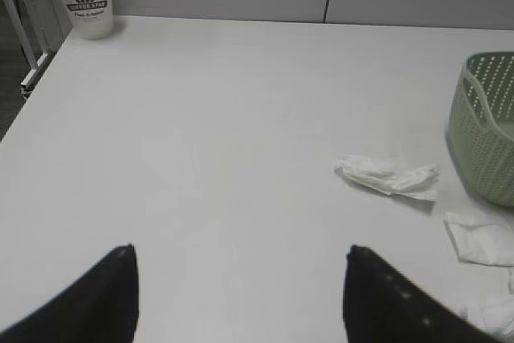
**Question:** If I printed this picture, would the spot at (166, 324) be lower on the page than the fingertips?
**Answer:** yes

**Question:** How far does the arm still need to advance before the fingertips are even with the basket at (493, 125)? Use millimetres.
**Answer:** ~291 millimetres

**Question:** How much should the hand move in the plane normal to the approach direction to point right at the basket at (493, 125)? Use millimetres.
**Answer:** 235 millimetres to the right and 35 millimetres down

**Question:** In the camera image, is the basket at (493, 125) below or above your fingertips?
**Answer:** above

